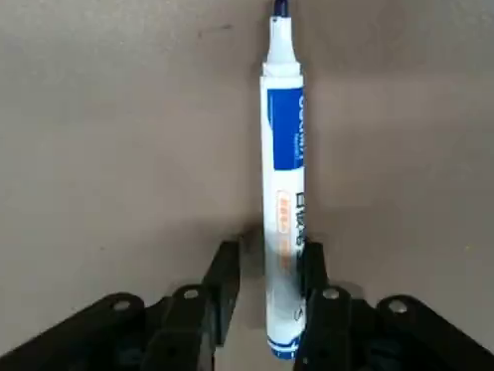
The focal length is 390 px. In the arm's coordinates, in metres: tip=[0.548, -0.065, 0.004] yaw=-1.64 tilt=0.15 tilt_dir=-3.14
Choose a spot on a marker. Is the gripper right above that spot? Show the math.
Marker: pixel (283, 193)
Going straight down, the gripper lands at: (272, 262)
Offset right in the image ≈ 0.006 m
Offset up in the image ≈ 0.035 m
Image right, in the arm's axes = (cos(yaw), sin(yaw)) = (cos(-1.64), sin(-1.64)) = (-0.069, -0.998)
Image up, in the arm's axes = (-sin(yaw), cos(yaw)) = (0.998, -0.069)
Move = offset right · image right + offset up · image up = 0.006 · (-0.069, -0.998) + 0.035 · (0.998, -0.069) = (0.035, -0.008) m
Goal = tip + move = (0.548, -0.065) + (0.035, -0.008) = (0.583, -0.073) m
Distance to move = √(0.035² + (-0.008)²) = 0.036 m
Lined up (within 0.02 m)? 0.036 ≥ 0.02, so no
